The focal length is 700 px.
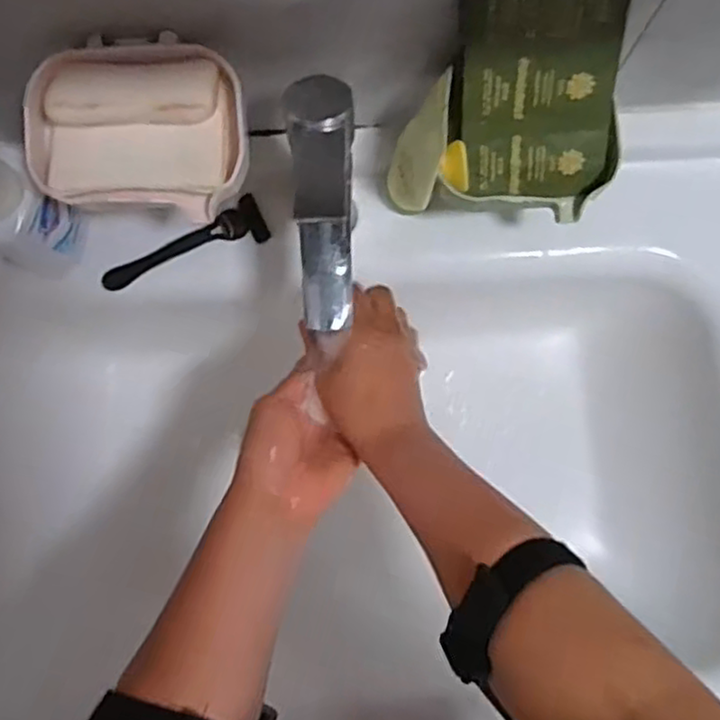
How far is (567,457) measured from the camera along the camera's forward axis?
0.66 m

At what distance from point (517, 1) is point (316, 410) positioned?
11.53 inches

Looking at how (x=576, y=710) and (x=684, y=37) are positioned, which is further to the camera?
(x=684, y=37)

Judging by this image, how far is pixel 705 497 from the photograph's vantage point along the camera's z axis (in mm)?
584

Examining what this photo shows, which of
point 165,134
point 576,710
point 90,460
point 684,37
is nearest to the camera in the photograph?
point 576,710

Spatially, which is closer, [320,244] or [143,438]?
[320,244]

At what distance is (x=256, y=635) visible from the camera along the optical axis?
15.71 inches

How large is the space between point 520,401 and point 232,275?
298mm

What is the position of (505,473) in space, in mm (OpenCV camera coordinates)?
(140, 105, 684)

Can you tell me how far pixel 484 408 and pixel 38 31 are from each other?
48.3cm

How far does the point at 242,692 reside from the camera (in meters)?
0.38

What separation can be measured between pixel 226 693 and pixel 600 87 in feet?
1.37

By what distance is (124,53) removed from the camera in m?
0.41

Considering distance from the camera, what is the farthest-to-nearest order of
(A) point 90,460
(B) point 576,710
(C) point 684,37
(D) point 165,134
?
1. (A) point 90,460
2. (C) point 684,37
3. (D) point 165,134
4. (B) point 576,710

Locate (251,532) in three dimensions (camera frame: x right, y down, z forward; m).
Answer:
(-0.063, 0.099, 0.420)

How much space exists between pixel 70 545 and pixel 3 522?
6.0 cm

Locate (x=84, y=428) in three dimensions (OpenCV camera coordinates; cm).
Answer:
(-24.7, 5.8, 64.1)

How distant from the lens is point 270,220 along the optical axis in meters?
0.57

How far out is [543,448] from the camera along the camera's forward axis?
67.2 centimetres

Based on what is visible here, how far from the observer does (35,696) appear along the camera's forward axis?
60.7cm

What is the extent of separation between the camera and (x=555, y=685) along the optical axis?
32.4 cm

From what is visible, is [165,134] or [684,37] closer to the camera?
[165,134]

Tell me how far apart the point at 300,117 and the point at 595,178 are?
21.7 centimetres
